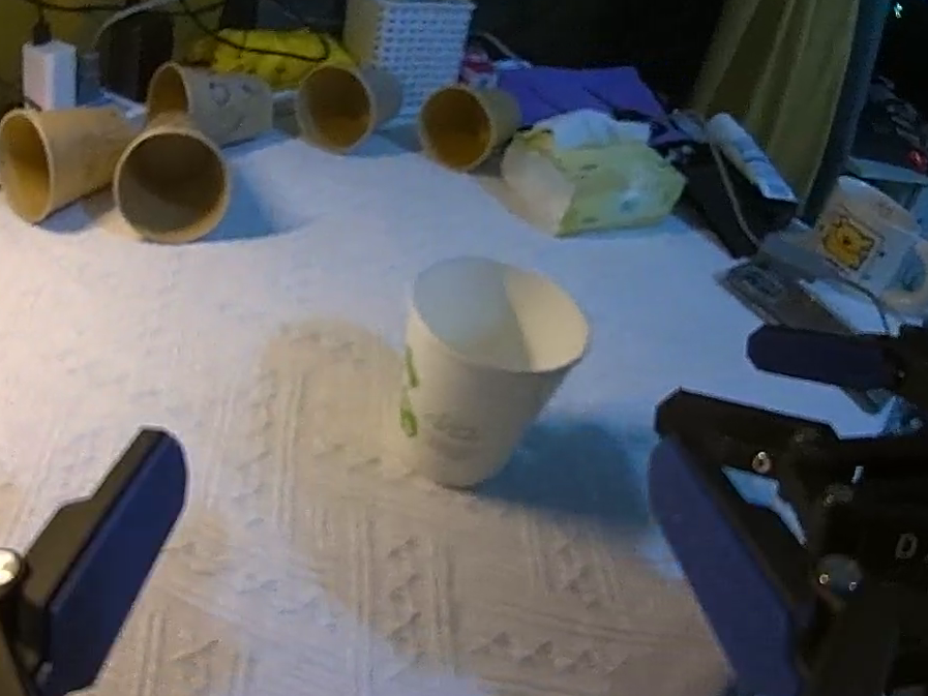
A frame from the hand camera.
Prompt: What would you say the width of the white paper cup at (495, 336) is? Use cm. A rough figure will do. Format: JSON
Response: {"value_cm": 6}

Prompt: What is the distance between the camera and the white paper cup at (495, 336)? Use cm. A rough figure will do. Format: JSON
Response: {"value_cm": 28}

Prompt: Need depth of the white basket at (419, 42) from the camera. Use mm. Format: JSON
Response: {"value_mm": 564}

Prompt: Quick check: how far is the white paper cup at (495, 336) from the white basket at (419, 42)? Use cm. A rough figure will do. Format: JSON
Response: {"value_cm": 37}

